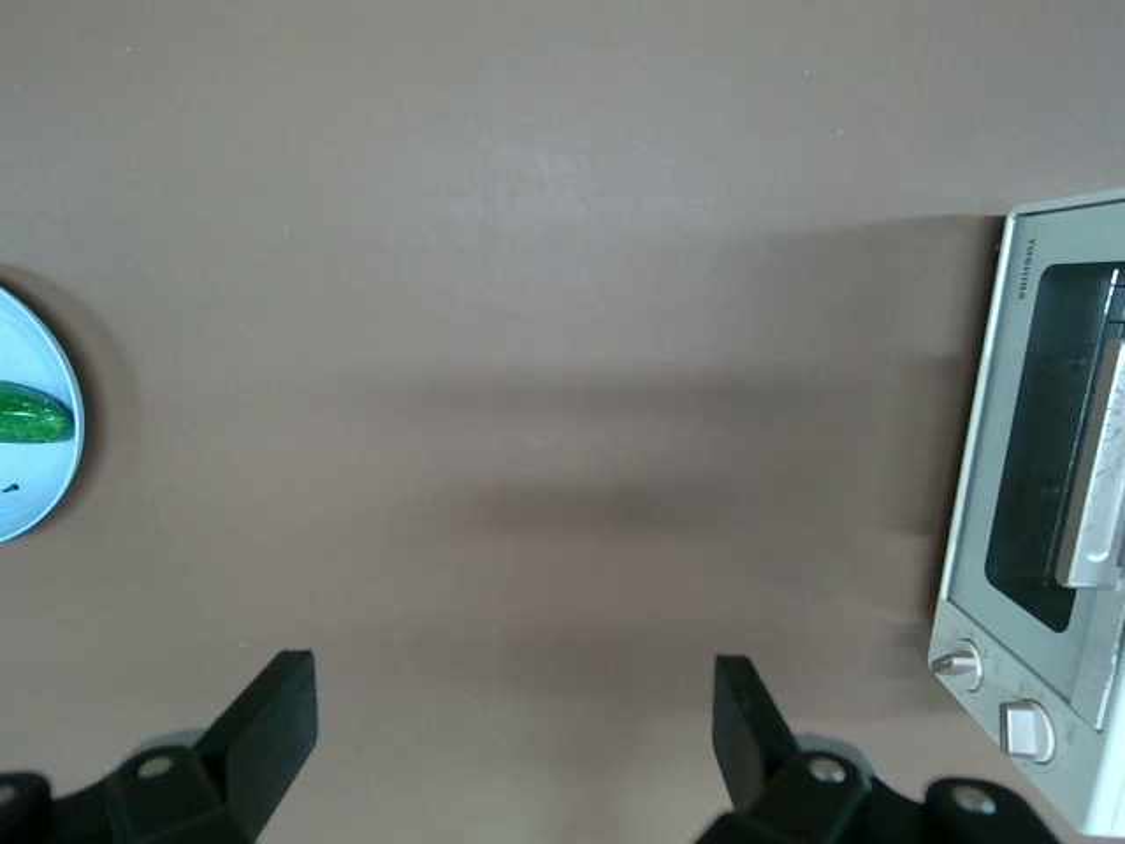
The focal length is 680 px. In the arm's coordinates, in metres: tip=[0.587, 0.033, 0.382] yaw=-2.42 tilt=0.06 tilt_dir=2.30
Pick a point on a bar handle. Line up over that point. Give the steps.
Bar handle: at (1099, 472)
Spot straight below the gripper: (560, 398)
Gap right in the picture ≈ 0.286 m
Gap up in the picture ≈ -0.014 m
Picture right, in the arm's axes = (cos(yaw), sin(yaw)) = (cos(-2.42), sin(-2.42)) = (-0.751, -0.661)
Picture up, in the arm's axes = (-sin(yaw), cos(yaw)) = (0.661, -0.751)
Move = gap right × picture right + gap up × picture up = 0.286 × (-0.751, -0.661) + (-0.014) × (0.661, -0.751) = (-0.224, -0.179) m
New position = tip + move = (0.587, 0.033) + (-0.224, -0.179) = (0.363, -0.146) m
Length of the move = √((-0.224)² + (-0.179)²) = 0.287 m
Lined up to begin with (within 0.02 m)? 0.287 ≥ 0.02, so no
